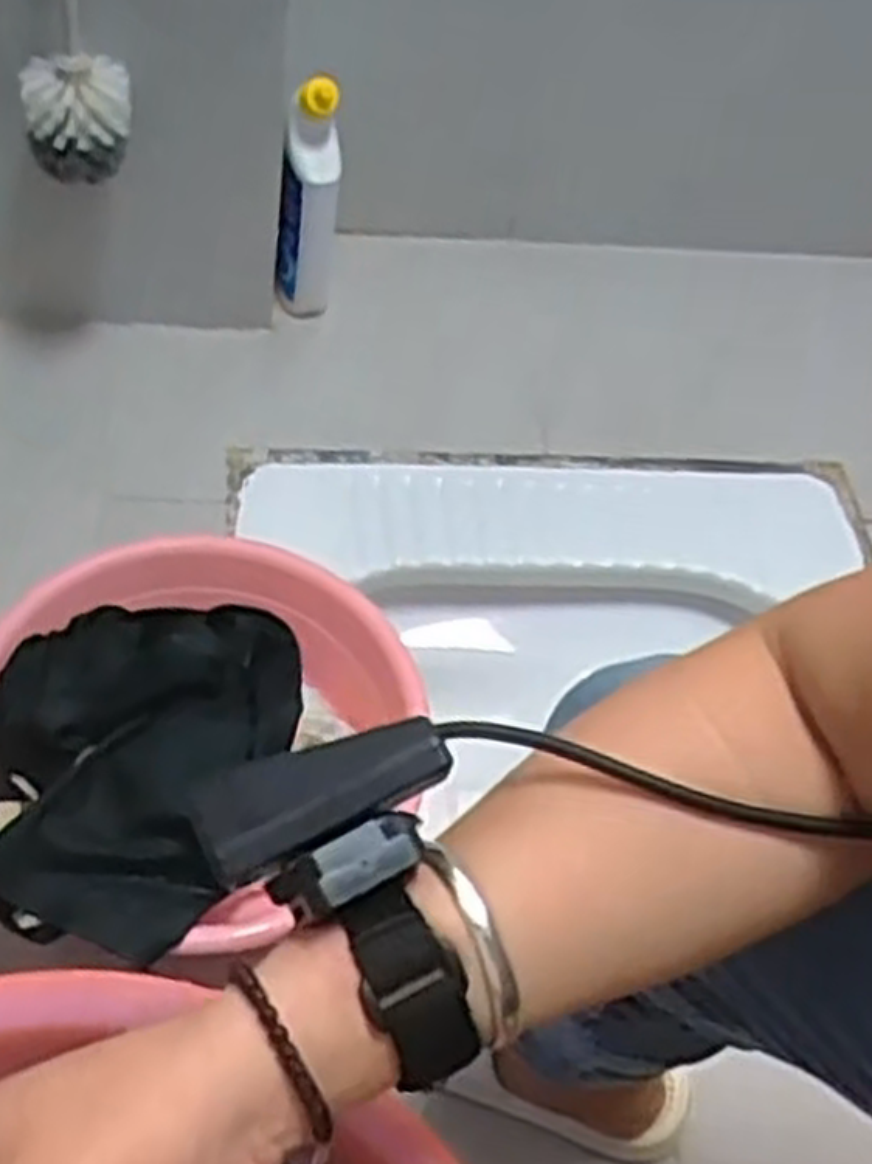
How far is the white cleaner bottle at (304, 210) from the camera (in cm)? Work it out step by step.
Endpoints: (319, 73), (299, 318)
Real size ≈ 22.5 cm
Size in the image = √((319 - 299)² + (318 - 73)²) = 246 px
Focal length ≈ 1250 px
Depth = focal length · real size / size in the image = 1250 · 22.5 / 246 = 114.3 cm
